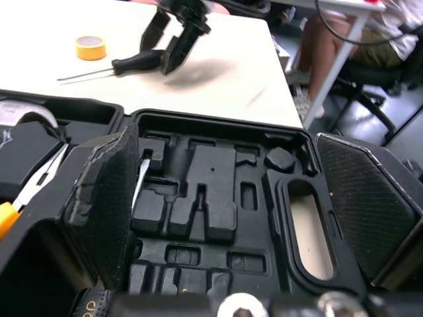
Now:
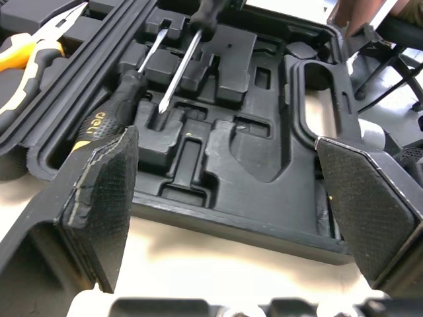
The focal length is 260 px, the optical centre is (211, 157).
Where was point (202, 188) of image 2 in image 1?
out of view
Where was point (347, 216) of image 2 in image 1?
on the gripper
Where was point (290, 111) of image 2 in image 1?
[283, 245]
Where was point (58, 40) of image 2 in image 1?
hidden
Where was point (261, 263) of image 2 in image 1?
out of view
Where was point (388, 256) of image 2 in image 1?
on the gripper
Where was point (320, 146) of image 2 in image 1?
on the gripper
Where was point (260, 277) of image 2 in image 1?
out of view
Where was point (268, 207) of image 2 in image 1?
out of view
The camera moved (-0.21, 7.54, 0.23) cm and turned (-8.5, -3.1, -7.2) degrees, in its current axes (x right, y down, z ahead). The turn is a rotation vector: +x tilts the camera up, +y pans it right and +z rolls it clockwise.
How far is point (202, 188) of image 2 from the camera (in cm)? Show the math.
In image 1: out of view, so can't triangulate
Depth ≈ 15.9 cm
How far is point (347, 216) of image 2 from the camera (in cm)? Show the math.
In image 1: it moves with the camera, so can't triangulate
Depth ≈ 7.9 cm
